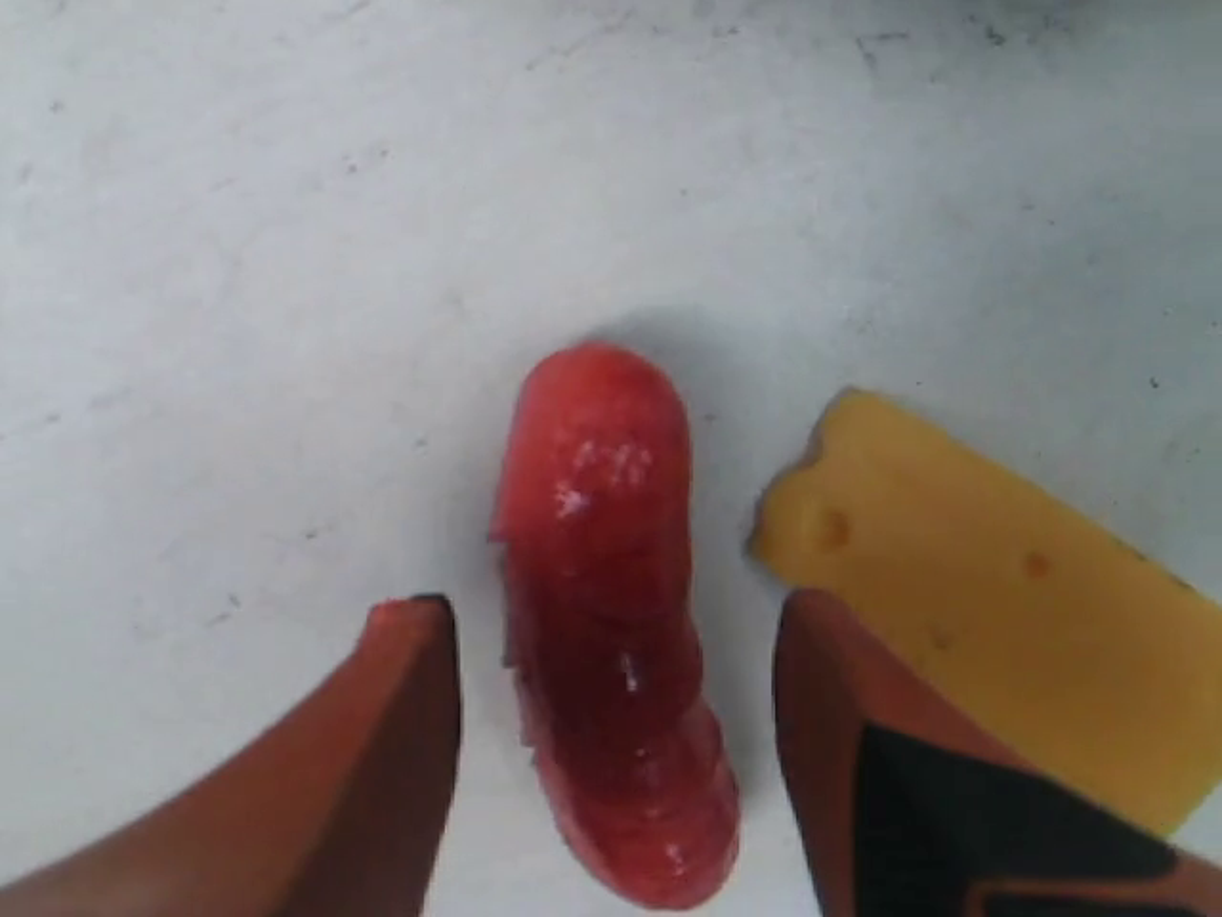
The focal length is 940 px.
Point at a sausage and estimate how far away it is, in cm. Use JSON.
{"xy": [602, 575], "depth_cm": 12.5}
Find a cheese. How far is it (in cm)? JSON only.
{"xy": [1003, 602], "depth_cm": 13.2}
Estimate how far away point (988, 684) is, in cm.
13.1
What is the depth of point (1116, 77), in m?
0.142
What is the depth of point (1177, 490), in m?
0.165
